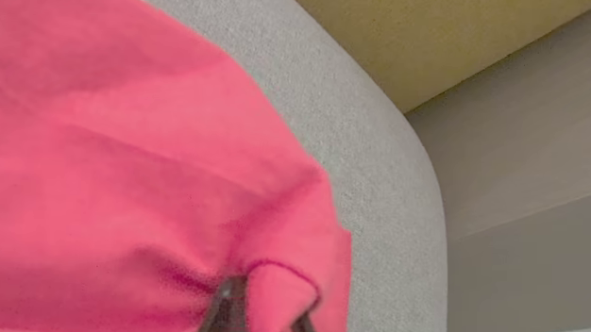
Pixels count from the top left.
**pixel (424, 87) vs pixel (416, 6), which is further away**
Pixel (424, 87).

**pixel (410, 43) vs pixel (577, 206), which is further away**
Pixel (410, 43).

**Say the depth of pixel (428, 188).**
About 408 millimeters.

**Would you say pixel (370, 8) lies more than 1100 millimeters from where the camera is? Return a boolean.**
False

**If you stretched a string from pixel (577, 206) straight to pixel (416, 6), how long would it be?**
About 207 millimeters.

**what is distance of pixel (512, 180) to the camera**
About 424 millimeters.

